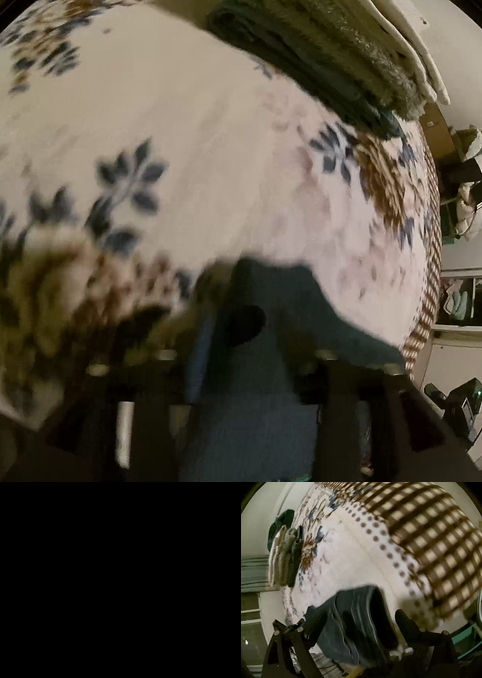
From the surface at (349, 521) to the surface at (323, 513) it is 17.9 centimetres.
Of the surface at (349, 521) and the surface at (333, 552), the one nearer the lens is the surface at (349, 521).
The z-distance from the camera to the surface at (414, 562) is 15.7 centimetres.
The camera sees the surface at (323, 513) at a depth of 27.7 centimetres.
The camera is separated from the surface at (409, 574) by 16.5 centimetres.
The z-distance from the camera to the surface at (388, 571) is 18.6 centimetres.
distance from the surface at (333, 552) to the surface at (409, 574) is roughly 21.1 centimetres
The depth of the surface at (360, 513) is 19.1 centimetres.
